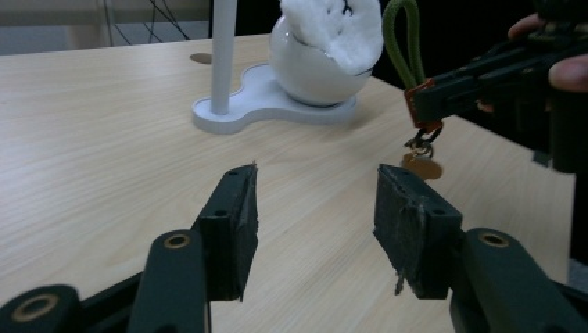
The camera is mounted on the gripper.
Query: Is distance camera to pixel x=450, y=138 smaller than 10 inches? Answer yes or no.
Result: No.
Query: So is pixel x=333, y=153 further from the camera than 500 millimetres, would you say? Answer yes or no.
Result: No.
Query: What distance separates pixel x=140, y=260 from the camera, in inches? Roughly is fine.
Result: It's roughly 8 inches from the lens.
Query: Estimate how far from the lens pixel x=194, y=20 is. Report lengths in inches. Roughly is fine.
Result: 67 inches.
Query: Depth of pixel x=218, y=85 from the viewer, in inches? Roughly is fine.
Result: Looks like 12 inches.
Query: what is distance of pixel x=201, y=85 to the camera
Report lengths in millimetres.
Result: 406 millimetres, roughly.
